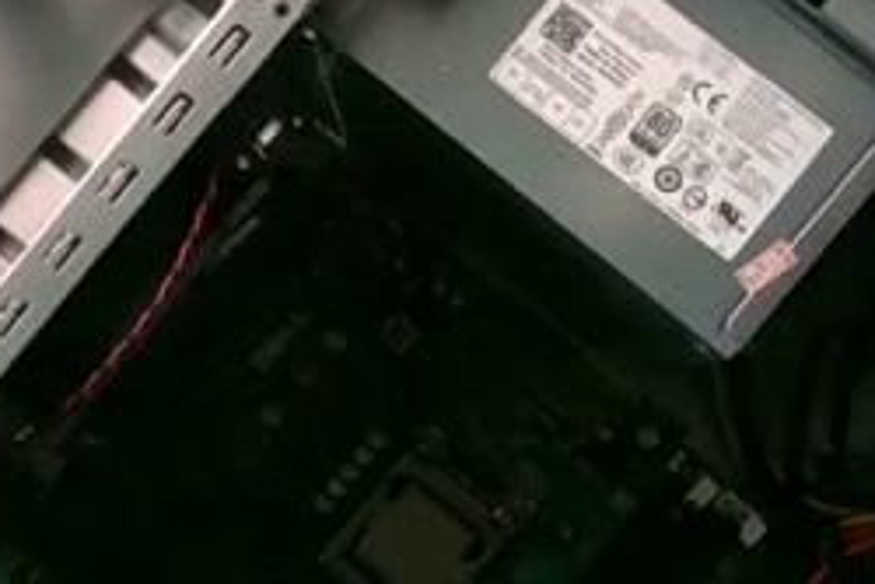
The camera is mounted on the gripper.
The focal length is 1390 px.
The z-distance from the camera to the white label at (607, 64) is 13.9 inches.
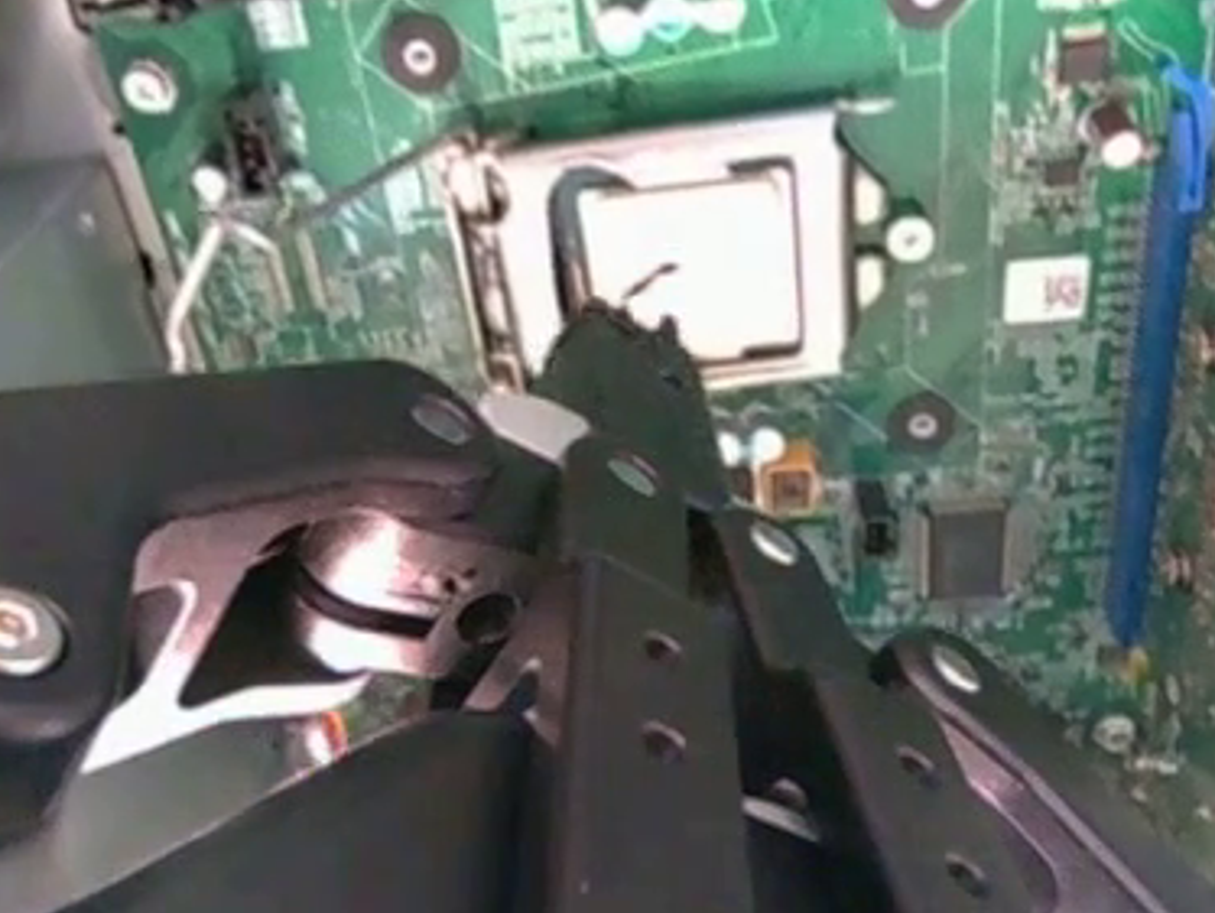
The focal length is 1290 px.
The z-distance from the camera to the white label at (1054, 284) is 8.2 inches.
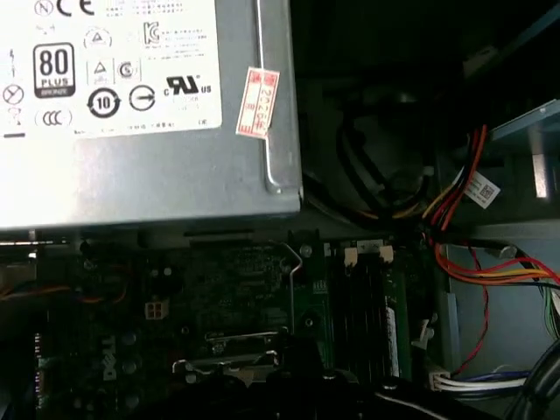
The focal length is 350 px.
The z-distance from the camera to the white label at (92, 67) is 2.9 inches.
